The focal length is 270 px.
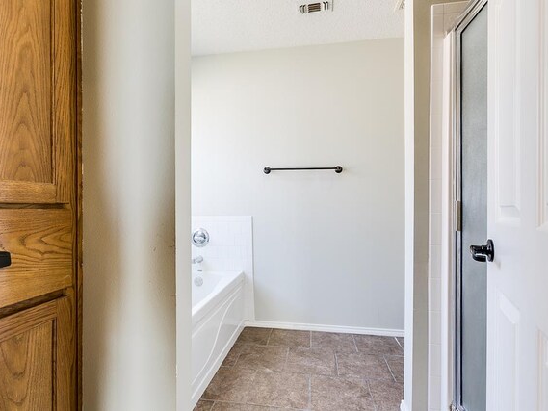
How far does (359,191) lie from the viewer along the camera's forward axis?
249cm

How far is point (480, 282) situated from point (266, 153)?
1902mm

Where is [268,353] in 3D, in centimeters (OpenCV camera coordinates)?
(-5, 115, 212)

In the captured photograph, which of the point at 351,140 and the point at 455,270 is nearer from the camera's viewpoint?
the point at 455,270

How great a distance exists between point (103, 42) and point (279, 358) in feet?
7.02

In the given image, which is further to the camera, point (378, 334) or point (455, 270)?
point (378, 334)

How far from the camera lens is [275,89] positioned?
2588 mm

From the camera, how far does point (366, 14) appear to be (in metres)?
2.13

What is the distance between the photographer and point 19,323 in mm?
518

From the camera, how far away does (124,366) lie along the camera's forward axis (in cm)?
66

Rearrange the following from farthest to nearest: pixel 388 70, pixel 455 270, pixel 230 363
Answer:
pixel 388 70 > pixel 230 363 > pixel 455 270

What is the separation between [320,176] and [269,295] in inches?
48.4

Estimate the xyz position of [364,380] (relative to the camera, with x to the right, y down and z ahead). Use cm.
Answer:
(59, 116, 182)

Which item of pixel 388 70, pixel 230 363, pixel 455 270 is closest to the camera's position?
pixel 455 270

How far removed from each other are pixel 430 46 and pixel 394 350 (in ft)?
6.96

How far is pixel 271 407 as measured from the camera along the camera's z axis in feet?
5.12

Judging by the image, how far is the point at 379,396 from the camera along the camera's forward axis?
168 centimetres

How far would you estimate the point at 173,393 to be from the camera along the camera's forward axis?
2.10 ft

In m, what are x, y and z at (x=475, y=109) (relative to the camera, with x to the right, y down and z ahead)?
(0.87, -0.42, 1.22)

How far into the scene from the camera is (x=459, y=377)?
1.30 m

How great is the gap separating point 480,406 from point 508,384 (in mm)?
550

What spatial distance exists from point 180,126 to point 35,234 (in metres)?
0.39
